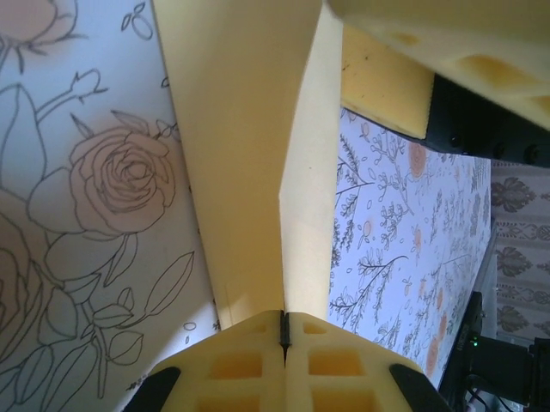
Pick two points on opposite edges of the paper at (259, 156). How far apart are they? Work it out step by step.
Physical size ≈ 4.2 cm
Edge pixels: (188, 164), (335, 148)
Apparent size = sqrt((335 - 188)^2 + (164 - 148)^2) = 148 px
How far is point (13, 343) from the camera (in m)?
0.066
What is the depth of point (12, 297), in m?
0.065
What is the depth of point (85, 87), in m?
0.073
